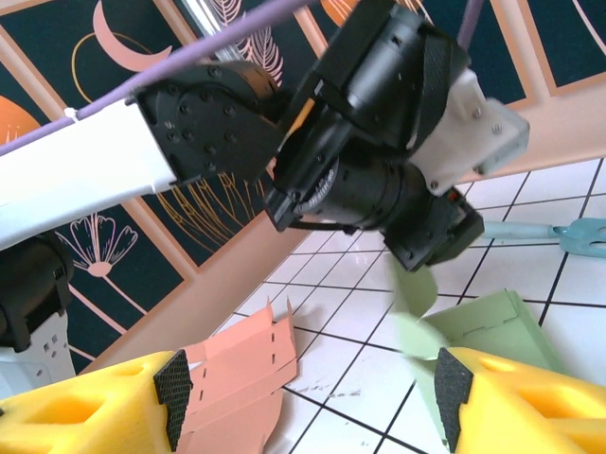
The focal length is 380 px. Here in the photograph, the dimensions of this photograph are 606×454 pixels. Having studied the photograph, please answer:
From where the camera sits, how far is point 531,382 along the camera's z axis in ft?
0.229

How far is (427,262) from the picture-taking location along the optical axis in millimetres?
303

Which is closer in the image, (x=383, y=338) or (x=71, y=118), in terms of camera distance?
(x=71, y=118)

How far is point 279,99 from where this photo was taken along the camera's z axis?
0.727ft

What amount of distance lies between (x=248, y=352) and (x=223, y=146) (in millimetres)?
501

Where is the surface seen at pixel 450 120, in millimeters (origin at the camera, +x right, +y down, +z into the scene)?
(100, -75, 253)

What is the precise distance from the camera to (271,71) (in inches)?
35.99

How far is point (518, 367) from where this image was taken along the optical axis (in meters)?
0.076

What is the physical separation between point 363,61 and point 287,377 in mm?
455

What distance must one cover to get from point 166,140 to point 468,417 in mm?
191

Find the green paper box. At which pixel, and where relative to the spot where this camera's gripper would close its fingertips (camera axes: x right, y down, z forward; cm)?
[488,326], offset (19.6, 6.8, 30.5)

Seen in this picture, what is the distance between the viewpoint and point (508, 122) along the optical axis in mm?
246

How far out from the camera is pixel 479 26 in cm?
57.7

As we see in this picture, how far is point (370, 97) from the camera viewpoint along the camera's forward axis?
0.194 m

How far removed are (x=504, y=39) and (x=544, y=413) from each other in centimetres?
65.0

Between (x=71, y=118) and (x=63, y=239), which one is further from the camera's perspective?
(x=63, y=239)

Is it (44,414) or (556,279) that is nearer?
(44,414)

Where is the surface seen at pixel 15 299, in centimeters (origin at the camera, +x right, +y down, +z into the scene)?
(-22.3, 5.3, 28.8)

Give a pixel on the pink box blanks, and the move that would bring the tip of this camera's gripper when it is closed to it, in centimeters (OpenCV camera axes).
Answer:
[241, 363], offset (-10.3, 18.6, 52.7)
